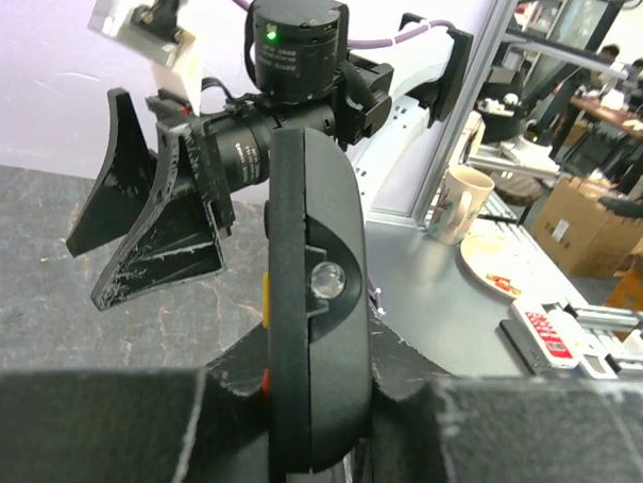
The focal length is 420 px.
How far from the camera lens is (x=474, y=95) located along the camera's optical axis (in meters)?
0.751

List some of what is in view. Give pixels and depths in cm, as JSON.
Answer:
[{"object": "remote", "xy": [315, 302], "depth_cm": 6.9}]

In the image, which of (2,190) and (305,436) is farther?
(2,190)

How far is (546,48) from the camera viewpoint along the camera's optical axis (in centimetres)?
88.6

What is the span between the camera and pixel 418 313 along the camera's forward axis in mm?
651

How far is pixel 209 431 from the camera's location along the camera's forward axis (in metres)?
0.036

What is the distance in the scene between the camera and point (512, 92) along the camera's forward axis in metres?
1.095

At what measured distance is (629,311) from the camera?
758 mm

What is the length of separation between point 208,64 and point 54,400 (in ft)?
2.428

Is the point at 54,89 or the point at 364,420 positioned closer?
the point at 364,420

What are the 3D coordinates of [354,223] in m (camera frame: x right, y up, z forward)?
(0.006, 0.003, 0.074)

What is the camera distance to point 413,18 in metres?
0.517

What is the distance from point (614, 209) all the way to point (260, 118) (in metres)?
2.863

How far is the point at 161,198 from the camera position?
24.2cm

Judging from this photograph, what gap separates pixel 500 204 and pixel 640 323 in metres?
0.447

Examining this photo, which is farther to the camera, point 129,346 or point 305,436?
point 129,346

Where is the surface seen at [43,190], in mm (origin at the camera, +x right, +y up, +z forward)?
(-457, 83, 689)

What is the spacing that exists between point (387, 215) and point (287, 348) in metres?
0.840
